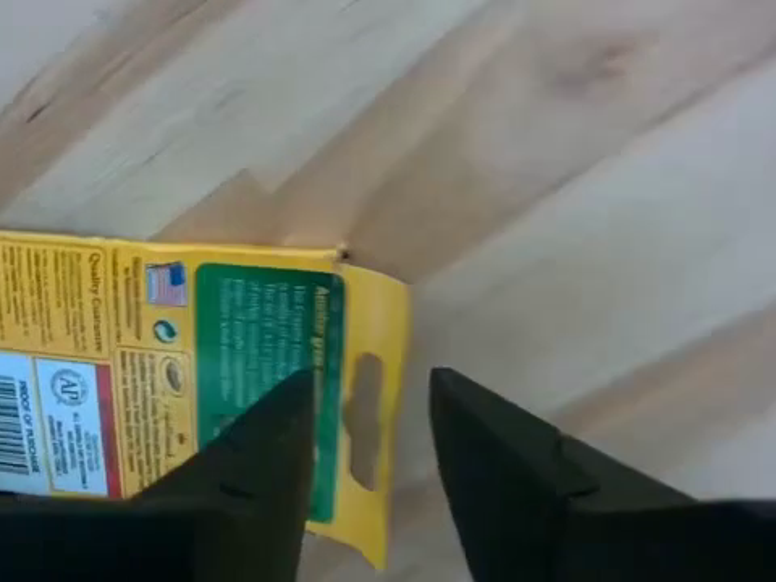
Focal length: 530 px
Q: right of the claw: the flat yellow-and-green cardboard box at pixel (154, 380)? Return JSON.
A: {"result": false}
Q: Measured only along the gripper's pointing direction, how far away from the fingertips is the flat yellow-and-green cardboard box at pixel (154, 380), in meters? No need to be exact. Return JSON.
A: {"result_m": 0.02}
